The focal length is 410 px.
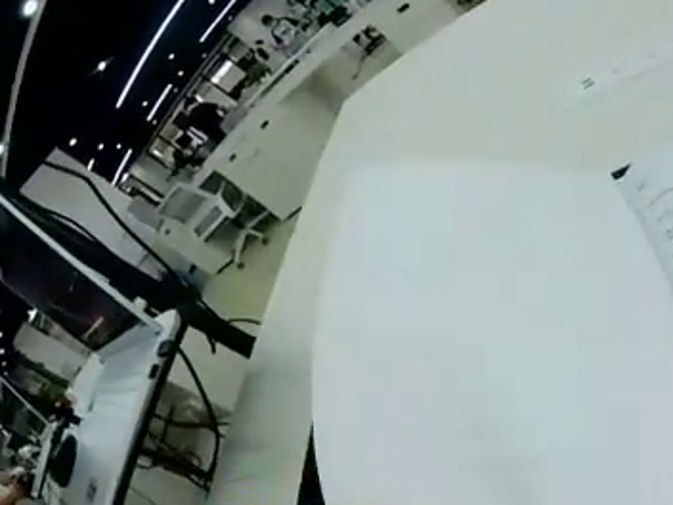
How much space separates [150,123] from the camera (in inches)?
199.30

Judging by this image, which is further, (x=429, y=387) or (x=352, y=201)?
(x=352, y=201)

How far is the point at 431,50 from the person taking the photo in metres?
0.77

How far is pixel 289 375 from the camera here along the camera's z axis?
40.7cm

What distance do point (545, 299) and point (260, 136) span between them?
2.50 m

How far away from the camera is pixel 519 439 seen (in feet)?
0.61

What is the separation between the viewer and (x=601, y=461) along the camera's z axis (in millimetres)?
142

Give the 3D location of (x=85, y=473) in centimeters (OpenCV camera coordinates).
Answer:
(-31.2, 25.6, 36.9)

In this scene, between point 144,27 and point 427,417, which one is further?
point 144,27

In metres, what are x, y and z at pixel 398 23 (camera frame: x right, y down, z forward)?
(0.343, -1.274, 1.950)

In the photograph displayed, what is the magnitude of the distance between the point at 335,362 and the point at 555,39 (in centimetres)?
50.0

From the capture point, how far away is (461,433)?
0.710ft

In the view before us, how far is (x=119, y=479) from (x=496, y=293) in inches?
14.12

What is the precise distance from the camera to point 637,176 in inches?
8.65

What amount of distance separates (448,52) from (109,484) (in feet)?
2.71

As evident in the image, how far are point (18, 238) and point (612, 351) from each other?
1.663ft

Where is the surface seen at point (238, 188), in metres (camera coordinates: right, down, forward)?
(-0.749, -0.514, 3.050)

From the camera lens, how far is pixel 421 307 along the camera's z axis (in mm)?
320

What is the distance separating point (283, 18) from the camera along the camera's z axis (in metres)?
5.12

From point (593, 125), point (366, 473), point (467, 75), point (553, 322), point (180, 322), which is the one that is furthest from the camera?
point (467, 75)

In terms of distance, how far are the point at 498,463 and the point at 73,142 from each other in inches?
217.55

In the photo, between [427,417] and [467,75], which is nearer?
[427,417]

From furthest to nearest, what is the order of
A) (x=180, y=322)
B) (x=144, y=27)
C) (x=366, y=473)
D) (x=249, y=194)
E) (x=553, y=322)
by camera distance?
(x=144, y=27)
(x=249, y=194)
(x=180, y=322)
(x=366, y=473)
(x=553, y=322)
